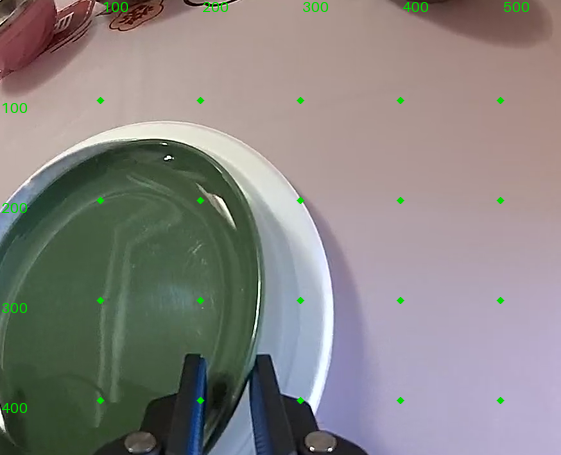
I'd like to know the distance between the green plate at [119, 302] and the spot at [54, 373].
4.4 cm
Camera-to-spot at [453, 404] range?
13.4 cm
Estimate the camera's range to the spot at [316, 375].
13.3 cm
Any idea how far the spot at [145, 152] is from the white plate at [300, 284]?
8.8 cm
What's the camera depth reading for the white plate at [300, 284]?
15.1 cm
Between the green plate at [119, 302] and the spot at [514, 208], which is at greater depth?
The spot at [514, 208]
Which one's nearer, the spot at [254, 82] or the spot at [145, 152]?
The spot at [145, 152]
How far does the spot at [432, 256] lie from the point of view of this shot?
16.2 cm
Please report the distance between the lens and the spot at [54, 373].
13.5 cm
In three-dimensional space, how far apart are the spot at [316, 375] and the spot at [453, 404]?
5.9 cm
